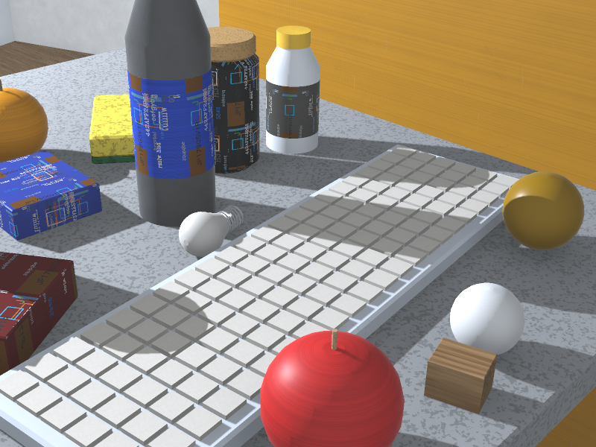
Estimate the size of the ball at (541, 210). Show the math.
Actual span: about 5.5 cm
Edge pixels: (507, 193), (579, 228)
Apparent span = sqrt((579 - 507)^2 + (228 - 193)^2) = 80 px
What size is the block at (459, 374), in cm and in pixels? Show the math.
Actual span: about 3.8 cm
Edge pixels: (427, 364), (491, 385)
Apparent span = sqrt((491 - 427)^2 + (385 - 364)^2) = 67 px
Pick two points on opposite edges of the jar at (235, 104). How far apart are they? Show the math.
Actual span: about 12.0 cm
Edge pixels: (232, 27), (239, 171)
Apparent span = sqrt((239 - 232)^2 + (171 - 27)^2) = 144 px
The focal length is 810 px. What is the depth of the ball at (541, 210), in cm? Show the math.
Depth = focal length * actual span / apparent span = 810 * 5.5 / 80 = 55.7 cm
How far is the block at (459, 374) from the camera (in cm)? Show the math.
Depth = focal length * actual span / apparent span = 810 * 3.8 / 67 = 45.9 cm
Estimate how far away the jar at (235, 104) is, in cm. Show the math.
Depth = focal length * actual span / apparent span = 810 * 12.0 / 144 = 67.5 cm
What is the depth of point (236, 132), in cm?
68.2
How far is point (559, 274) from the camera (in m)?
0.566
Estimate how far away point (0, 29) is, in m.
4.061
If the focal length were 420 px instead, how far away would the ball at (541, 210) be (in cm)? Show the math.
Depth = focal length * actual span / apparent span = 420 * 5.5 / 80 = 28.9 cm
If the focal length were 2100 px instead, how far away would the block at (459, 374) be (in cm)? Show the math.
Depth = focal length * actual span / apparent span = 2100 * 3.8 / 67 = 119.1 cm
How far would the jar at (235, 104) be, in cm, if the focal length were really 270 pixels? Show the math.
Depth = focal length * actual span / apparent span = 270 * 12.0 / 144 = 22.5 cm
